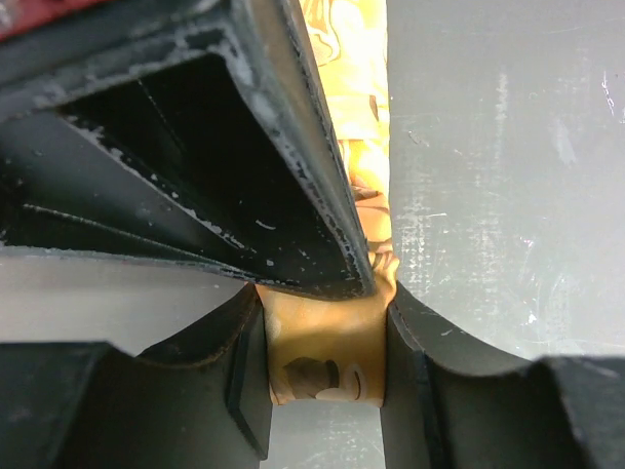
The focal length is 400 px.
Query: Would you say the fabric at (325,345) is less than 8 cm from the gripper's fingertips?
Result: yes
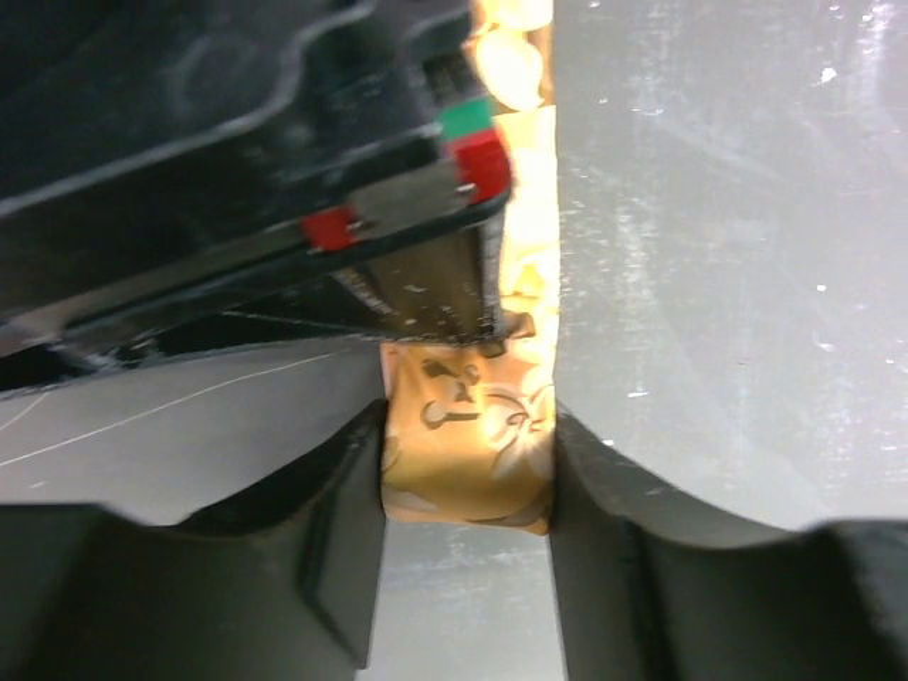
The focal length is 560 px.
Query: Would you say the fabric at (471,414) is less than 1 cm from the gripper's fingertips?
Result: no
